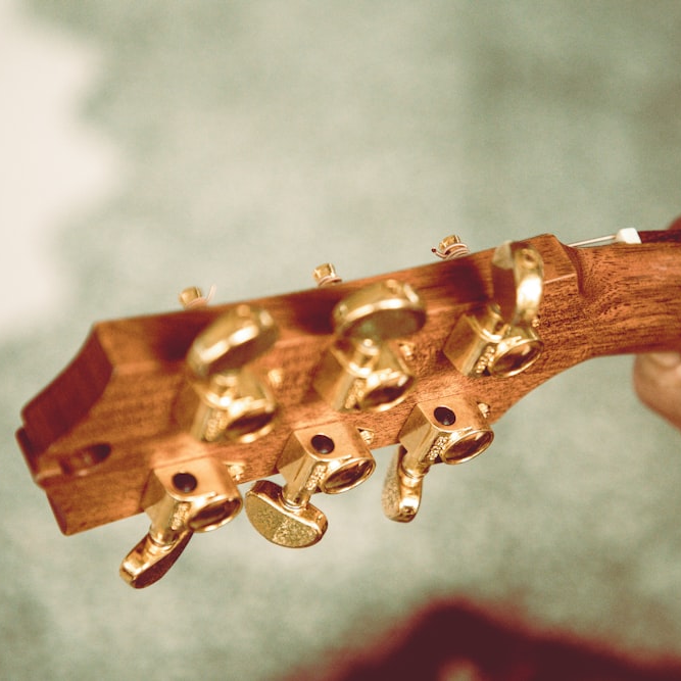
[request] Report the depth value at the point at <654, 254>. Use mm. Leave out the unit.
[reply] 382
[request] Report the depth value at the point at <147, 459>. Use mm. Leave out the unit.
[reply] 299
[request] Report the depth value at the gold tuning peg @ <230, 378>. Use mm. Leave out the unit.
[reply] 266
[request] Report the depth value at the point at <356, 466>. Use mm. Leave out the unit.
[reply] 314
[request] Report the depth value at the point at <520, 341>. Use mm. Leave out the unit.
[reply] 308
[request] Compute the norm of the vector from the point at <356, 466> to the gold tuning peg @ <230, 378>. Use mm. Leave out the unit.
[reply] 64
[request] For the log: distance between the point at <147, 459> and the point at <654, 254>? Use mm. Leave out the unit.
[reply] 204
